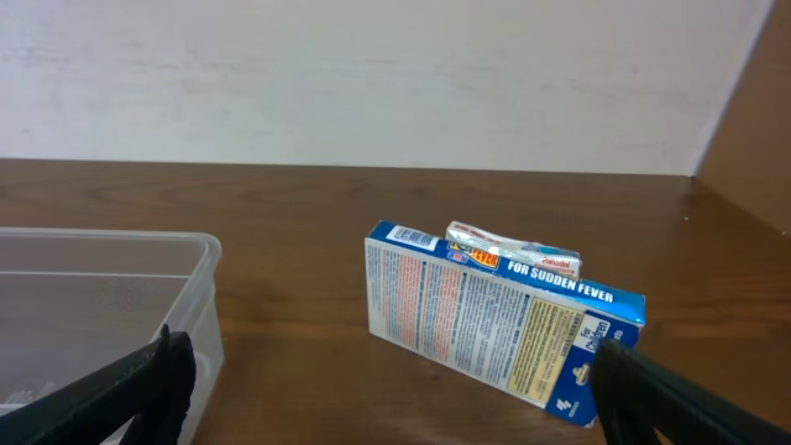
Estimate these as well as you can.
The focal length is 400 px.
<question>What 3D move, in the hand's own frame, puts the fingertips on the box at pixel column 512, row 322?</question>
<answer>right 2.9 in; down 3.4 in; forward 4.9 in</answer>
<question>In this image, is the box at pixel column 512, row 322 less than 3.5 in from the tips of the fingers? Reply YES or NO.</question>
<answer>NO</answer>
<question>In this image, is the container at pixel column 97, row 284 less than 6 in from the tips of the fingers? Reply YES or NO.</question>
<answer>NO</answer>
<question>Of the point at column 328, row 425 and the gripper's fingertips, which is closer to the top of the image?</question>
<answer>the gripper's fingertips</answer>
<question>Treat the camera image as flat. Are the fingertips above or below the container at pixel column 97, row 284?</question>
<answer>below</answer>
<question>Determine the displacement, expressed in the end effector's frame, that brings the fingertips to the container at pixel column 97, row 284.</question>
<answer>left 10.5 in; down 5.1 in; forward 8.9 in</answer>
